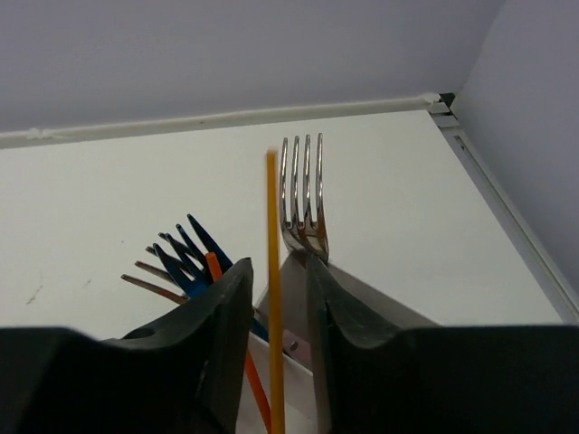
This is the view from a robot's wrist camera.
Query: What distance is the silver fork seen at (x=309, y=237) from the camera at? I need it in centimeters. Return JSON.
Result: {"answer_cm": 16.8}
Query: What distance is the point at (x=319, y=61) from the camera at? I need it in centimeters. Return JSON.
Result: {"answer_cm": 43.3}
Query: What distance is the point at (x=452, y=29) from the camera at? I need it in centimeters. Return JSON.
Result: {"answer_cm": 42.8}
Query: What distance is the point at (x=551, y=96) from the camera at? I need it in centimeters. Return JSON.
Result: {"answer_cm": 36.8}
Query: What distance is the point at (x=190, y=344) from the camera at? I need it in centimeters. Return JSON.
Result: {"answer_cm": 6.3}
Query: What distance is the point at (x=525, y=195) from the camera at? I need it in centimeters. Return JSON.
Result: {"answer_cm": 40.8}
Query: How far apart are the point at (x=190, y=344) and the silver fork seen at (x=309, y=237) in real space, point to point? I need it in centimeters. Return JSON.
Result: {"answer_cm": 10.9}
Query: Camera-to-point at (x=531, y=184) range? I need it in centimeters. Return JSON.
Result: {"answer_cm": 40.1}
